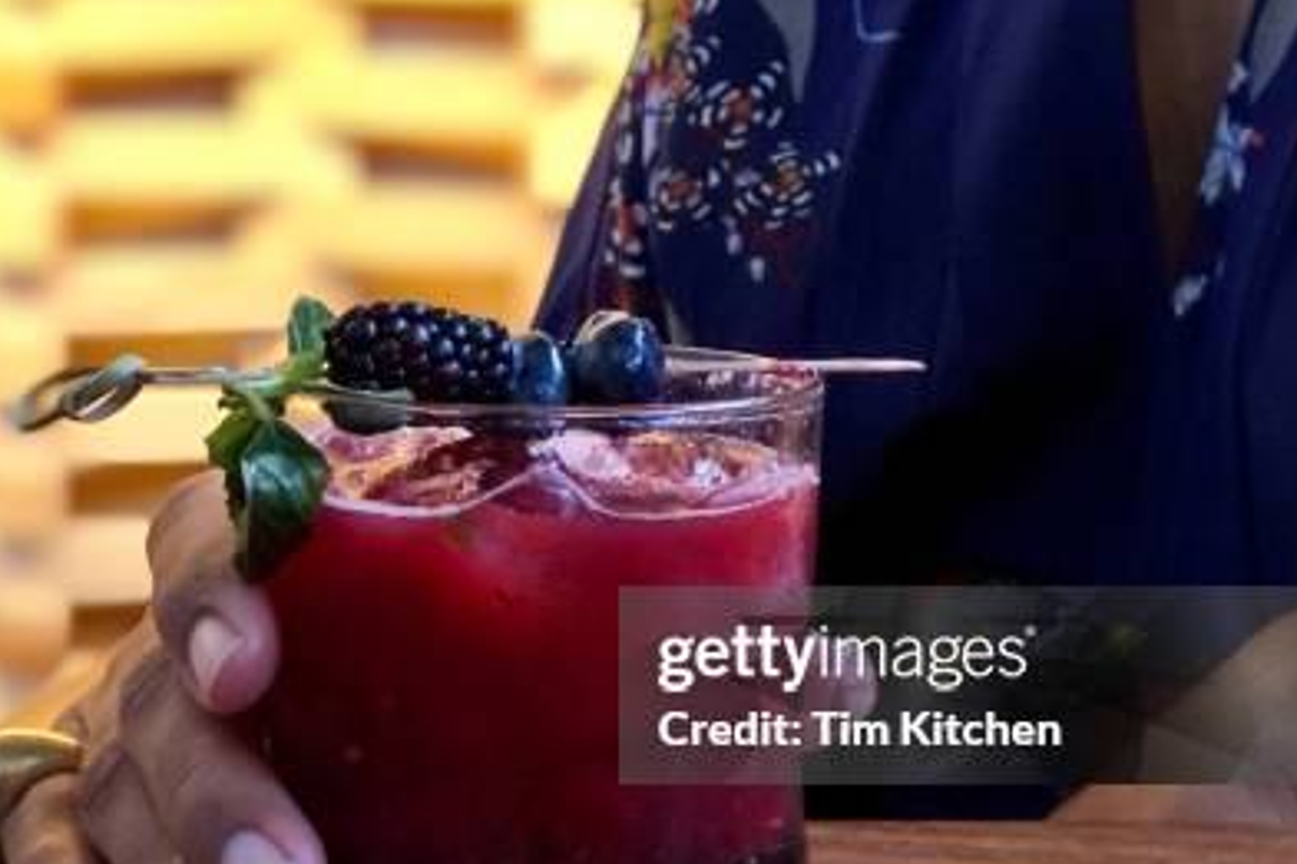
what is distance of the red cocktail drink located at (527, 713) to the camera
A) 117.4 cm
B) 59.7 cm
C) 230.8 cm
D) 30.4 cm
B) 59.7 cm
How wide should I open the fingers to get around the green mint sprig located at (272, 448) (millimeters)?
17 mm
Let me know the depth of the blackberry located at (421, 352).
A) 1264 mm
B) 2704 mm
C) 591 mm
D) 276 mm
C) 591 mm
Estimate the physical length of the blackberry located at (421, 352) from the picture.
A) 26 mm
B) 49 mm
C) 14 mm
A) 26 mm
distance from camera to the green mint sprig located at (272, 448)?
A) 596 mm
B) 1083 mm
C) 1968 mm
A) 596 mm
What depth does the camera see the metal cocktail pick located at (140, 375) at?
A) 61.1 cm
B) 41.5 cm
A) 61.1 cm
